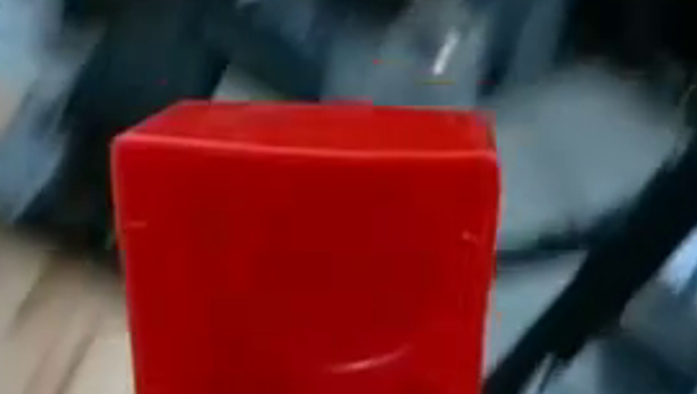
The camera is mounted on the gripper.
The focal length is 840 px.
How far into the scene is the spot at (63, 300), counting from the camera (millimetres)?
571
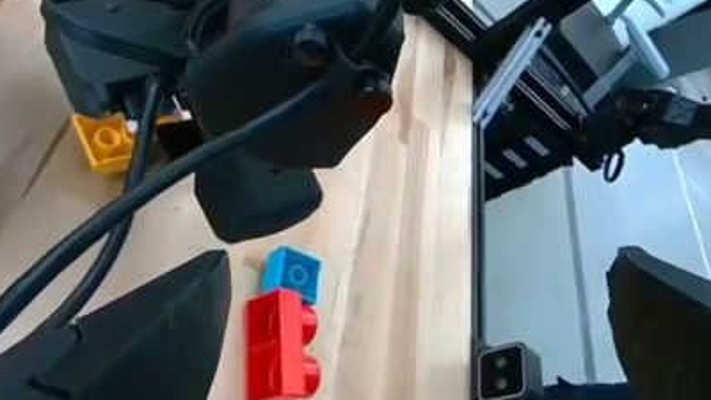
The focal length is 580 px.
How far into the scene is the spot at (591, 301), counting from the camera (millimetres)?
2519
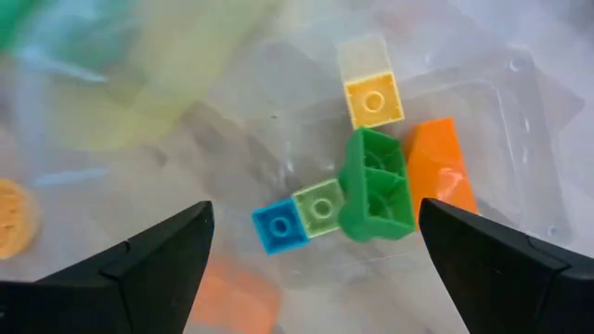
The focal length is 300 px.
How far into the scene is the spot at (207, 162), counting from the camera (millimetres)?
241
